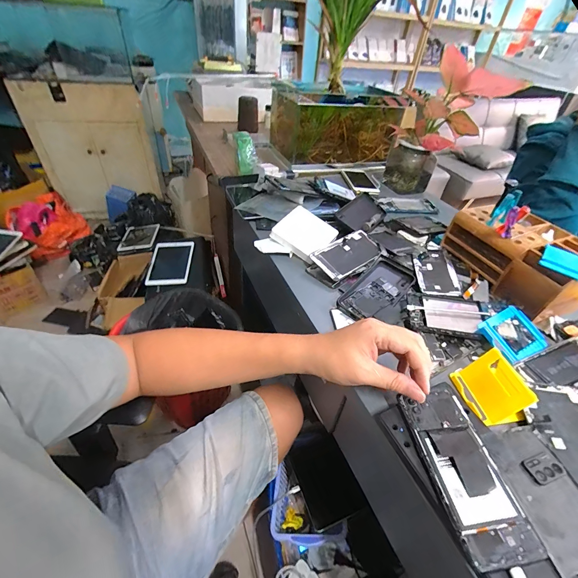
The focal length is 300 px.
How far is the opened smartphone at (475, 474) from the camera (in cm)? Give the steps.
Edges: (409, 398), (508, 569)
Actual span across the view ≈ 20.0 cm
Span in pixels = √((508 − 409)² + (569 − 398)²) = 198 px
Distance = focal length × actual span / span in pixels = 300 × 20.0 / 198 = 30.3 cm
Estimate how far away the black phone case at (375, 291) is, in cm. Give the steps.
Edges: (337, 299), (401, 320)
Actual span across the view ≈ 11.4 cm
Span in pixels = √((401 − 337)² + (320 − 299)²) = 67 px
Distance = focal length × actual span / span in pixels = 300 × 11.4 / 67 = 51.0 cm
